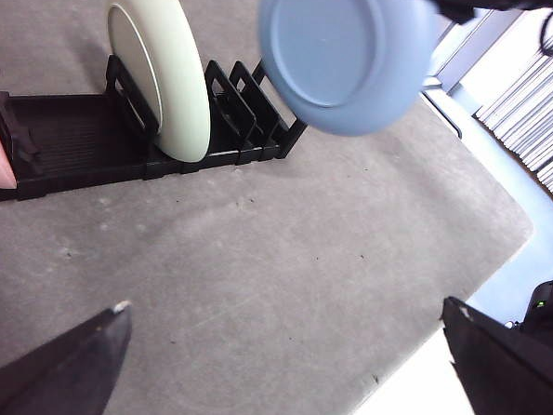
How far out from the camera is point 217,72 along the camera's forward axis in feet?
1.769

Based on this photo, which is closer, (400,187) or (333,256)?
(333,256)

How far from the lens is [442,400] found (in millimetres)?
478

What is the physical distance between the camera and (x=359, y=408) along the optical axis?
1.388 ft

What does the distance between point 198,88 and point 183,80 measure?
0.014 m

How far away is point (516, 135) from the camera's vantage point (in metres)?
3.414

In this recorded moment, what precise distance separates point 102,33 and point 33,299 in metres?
0.403

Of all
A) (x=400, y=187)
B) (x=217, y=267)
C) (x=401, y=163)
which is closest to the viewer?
(x=217, y=267)

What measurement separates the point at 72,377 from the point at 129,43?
0.370 metres

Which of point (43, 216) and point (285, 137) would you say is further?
point (285, 137)

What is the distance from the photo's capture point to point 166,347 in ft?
1.215

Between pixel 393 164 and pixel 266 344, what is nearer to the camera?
pixel 266 344

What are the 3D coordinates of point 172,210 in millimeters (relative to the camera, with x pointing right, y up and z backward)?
(-114, -4, -464)

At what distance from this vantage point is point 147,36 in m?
0.355

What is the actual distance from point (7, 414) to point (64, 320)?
0.990 ft

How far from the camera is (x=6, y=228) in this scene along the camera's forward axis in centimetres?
37.1

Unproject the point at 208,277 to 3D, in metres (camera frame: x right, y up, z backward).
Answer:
(-0.069, -0.072, -0.432)

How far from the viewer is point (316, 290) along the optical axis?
0.489 metres

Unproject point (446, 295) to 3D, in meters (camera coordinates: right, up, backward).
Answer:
(0.244, -0.126, -0.601)

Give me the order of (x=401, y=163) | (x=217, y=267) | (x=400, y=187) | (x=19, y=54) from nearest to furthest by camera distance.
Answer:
(x=217, y=267) < (x=19, y=54) < (x=400, y=187) < (x=401, y=163)

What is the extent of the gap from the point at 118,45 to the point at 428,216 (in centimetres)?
52.8

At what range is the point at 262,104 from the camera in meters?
0.564
